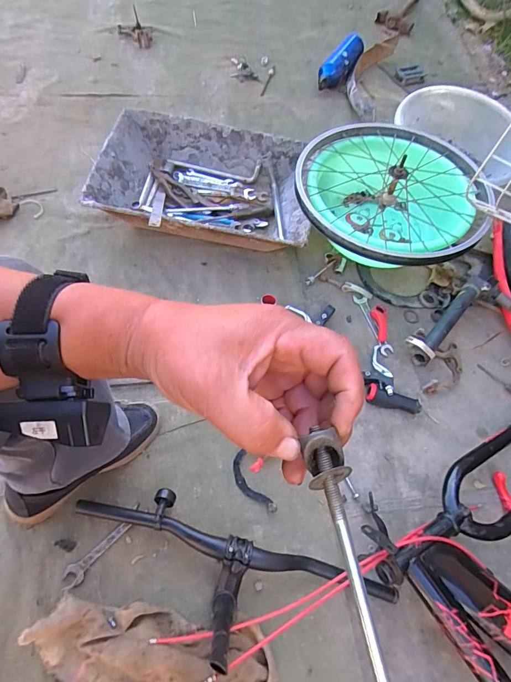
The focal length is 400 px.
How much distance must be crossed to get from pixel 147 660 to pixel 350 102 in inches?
51.17

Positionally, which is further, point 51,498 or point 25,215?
point 25,215

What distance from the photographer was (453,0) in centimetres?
130.3

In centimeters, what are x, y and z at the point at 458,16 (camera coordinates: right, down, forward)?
(64.1, -102.7, 127.8)

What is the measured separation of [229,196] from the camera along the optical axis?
964mm

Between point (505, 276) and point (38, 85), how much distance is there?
129.7cm

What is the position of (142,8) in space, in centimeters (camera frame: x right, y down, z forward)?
(-33.9, -100.0, 121.5)

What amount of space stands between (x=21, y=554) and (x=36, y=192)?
780 mm

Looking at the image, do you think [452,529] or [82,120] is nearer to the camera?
[452,529]

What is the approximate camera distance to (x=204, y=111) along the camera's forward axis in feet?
3.562

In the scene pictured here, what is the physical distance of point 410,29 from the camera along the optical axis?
1.219m

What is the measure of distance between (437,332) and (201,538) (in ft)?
1.905

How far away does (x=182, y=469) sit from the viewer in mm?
720

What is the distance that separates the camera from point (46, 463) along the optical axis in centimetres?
52.3

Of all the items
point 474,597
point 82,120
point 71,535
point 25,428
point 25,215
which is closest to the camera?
point 25,428

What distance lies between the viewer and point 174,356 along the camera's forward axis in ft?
0.706

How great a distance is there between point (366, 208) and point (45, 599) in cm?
98.9

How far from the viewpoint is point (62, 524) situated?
66.3 cm

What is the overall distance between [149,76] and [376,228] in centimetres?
77.3

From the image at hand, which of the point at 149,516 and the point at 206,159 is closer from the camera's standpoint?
the point at 149,516

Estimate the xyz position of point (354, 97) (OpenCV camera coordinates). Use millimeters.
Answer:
(268, -660, 1096)

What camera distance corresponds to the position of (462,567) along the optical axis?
0.619m

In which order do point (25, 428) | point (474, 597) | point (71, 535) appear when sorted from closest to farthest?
point (25, 428) < point (474, 597) < point (71, 535)
